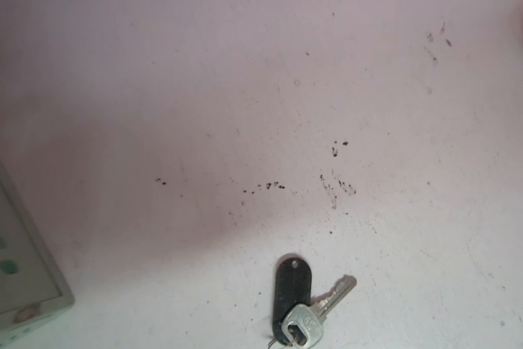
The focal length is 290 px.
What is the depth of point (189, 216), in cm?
17.7
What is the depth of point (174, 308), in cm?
17.1
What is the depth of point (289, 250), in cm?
18.4
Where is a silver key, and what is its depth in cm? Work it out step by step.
Location: (305, 318)
Endpoints: (292, 341), (346, 275)
Apparent span = sqrt((346 - 292)^2 + (341 - 275)^2) = 85 px
Physical span: about 5.0 cm
Depth = focal length * physical span / apparent span = 290 * 5.0 / 85 = 17.1 cm
